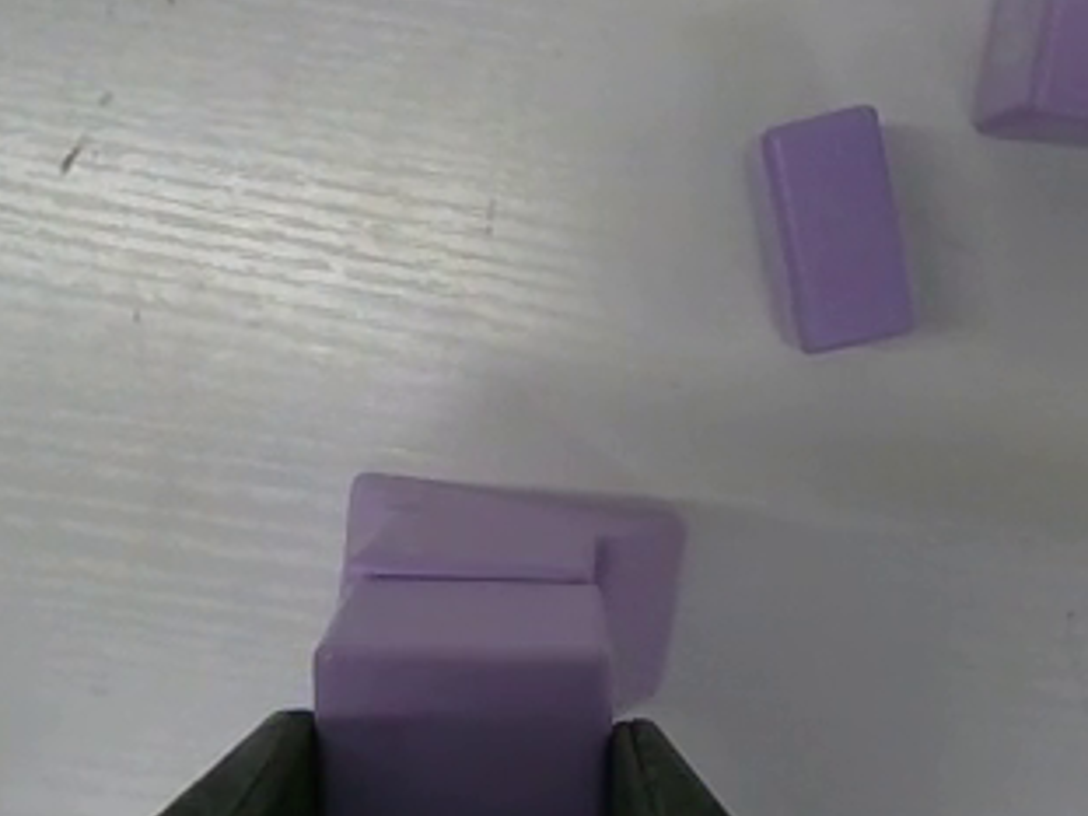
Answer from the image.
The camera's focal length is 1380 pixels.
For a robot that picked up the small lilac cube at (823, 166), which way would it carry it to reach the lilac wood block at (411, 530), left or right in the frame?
left
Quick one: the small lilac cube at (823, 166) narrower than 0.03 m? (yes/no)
yes
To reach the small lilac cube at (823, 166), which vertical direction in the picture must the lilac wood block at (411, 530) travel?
up
